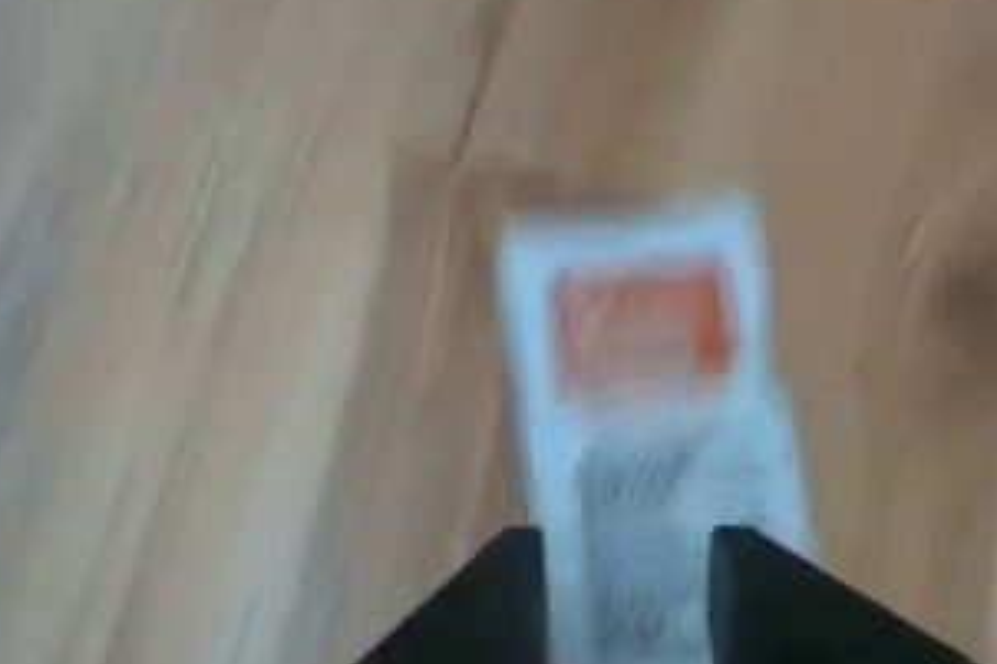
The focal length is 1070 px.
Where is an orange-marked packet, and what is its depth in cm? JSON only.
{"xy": [635, 437], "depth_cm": 12.8}
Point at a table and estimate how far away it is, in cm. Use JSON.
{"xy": [133, 289], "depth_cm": 13.7}
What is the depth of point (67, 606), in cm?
12.5
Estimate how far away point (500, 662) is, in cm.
7.4
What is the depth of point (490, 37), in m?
0.147
